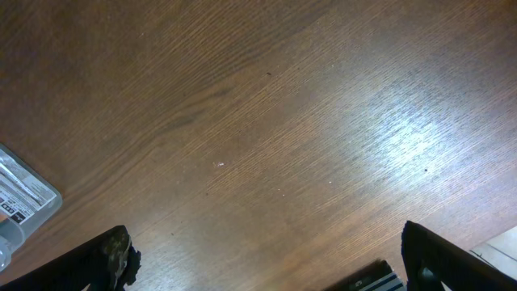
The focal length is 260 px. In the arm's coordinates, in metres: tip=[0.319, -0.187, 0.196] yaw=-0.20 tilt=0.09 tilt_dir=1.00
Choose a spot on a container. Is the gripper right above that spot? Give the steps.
Container: at (31, 201)
Spot straight below the gripper: (250, 113)
Offset right in the picture ≈ -0.236 m
Offset up in the picture ≈ -0.088 m
Picture right, in the arm's axes = (cos(yaw), sin(yaw)) = (cos(-0.20), sin(-0.20)) = (0.980, -0.199)
Picture up, in the arm's axes = (-sin(yaw), cos(yaw)) = (0.199, 0.980)
Move = offset right × picture right + offset up × picture up = -0.236 × (0.980, -0.199) + (-0.088) × (0.199, 0.980) = (-0.249, -0.039) m
Goal = tip + move = (0.319, -0.187) + (-0.249, -0.039) = (0.070, -0.226) m
Length of the move = √((-0.249)² + (-0.039)²) = 0.252 m
Lined up (within 0.02 m)? 0.252 ≥ 0.02, so no
